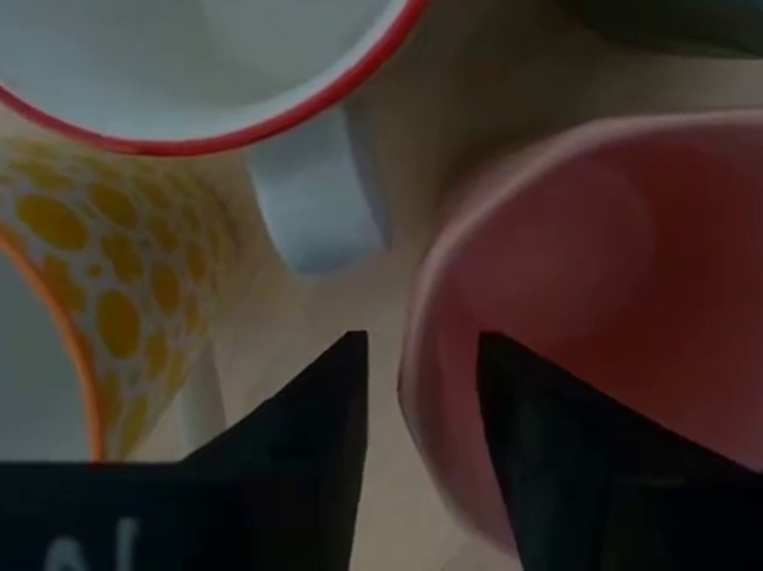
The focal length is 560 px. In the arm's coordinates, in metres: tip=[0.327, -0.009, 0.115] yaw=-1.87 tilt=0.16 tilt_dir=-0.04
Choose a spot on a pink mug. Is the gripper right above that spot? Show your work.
Pink mug: pixel (655, 294)
Spot straight below the gripper: (433, 363)
Gap right in the picture ≈ 0.067 m
Gap up in the picture ≈ 0.000 m
Picture right, in the arm's axes = (cos(yaw), sin(yaw)) = (cos(-1.87), sin(-1.87)) = (-0.295, -0.956)
Picture up, in the arm's axes = (-sin(yaw), cos(yaw)) = (0.956, -0.295)
Move = gap right × picture right + gap up × picture up = 0.067 × (-0.295, -0.956) + 0.000 × (0.956, -0.295) = (-0.020, -0.064) m
Goal = tip + move = (0.327, -0.009) + (-0.020, -0.064) = (0.307, -0.073) m
Distance to move = √((-0.020)² + (-0.064)²) = 0.067 m
Lined up (within 0.02 m)? 0.067 ≥ 0.02, so no
